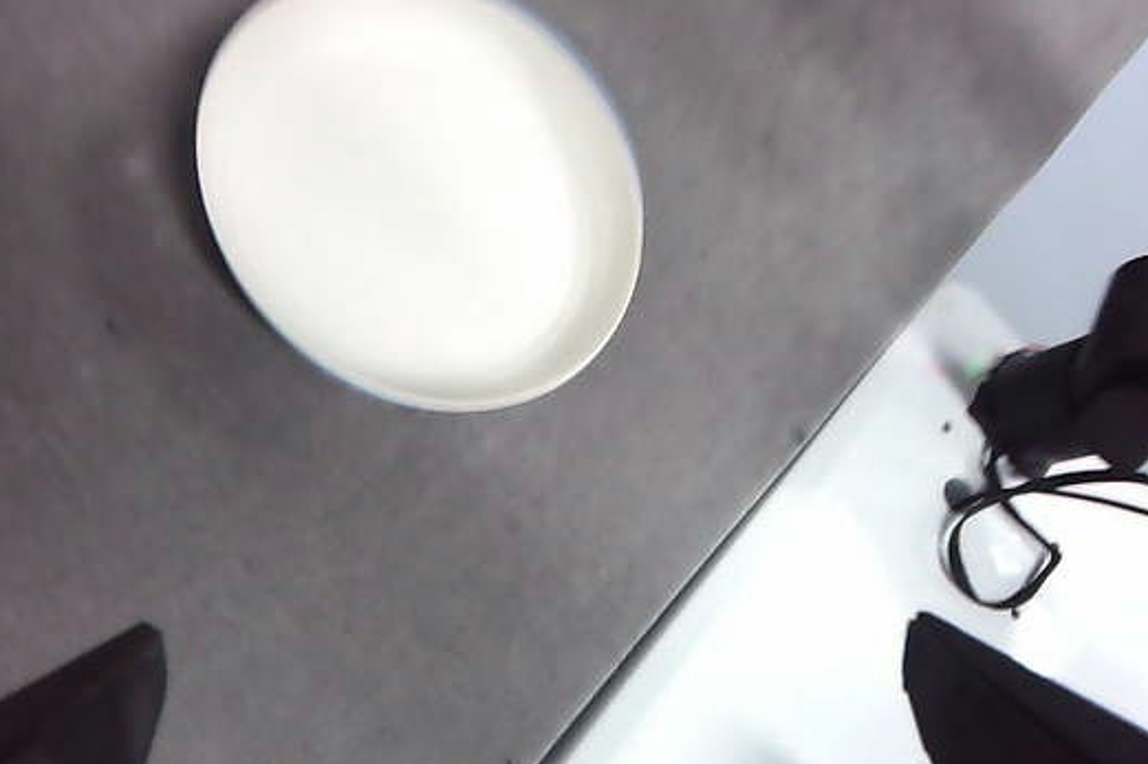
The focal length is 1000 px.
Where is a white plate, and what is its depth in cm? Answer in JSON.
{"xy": [421, 183], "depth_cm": 46.2}
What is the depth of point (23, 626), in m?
0.37
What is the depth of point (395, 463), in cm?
43.9
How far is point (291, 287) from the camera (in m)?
0.43
